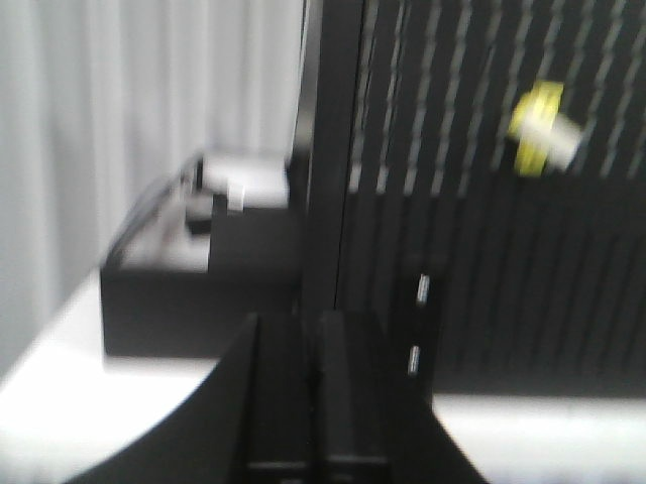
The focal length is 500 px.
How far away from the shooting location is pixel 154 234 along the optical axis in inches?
17.31

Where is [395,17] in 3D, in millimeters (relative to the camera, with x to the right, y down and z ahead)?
(42, -103, 253)

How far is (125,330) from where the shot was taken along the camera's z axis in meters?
0.331

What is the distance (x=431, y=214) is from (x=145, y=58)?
823mm

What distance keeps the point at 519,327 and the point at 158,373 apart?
0.775 feet

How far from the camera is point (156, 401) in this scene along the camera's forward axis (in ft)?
1.018

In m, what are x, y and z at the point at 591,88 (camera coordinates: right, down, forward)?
(0.150, -0.070, 0.267)

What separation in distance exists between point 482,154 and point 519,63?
0.166ft

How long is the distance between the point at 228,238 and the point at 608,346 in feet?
0.840

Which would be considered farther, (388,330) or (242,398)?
(388,330)

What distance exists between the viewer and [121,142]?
98.8 centimetres

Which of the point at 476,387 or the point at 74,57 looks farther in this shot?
the point at 74,57

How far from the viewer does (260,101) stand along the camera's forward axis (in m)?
0.976

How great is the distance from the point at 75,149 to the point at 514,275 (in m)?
0.933

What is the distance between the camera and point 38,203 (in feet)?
3.246

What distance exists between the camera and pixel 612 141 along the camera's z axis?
0.907ft

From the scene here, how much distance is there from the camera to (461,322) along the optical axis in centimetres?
30.9

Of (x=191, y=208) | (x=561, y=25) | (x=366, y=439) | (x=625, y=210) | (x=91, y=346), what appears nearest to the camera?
(x=366, y=439)

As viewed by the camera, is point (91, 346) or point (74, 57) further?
point (74, 57)

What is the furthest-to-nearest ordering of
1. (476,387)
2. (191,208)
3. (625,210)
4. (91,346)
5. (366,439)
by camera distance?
(191,208) → (91,346) → (476,387) → (625,210) → (366,439)

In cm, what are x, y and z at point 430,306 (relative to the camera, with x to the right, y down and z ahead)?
(7.1, 5.2, 30.0)

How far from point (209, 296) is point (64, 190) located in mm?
808

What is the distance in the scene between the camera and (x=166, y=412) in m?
0.303
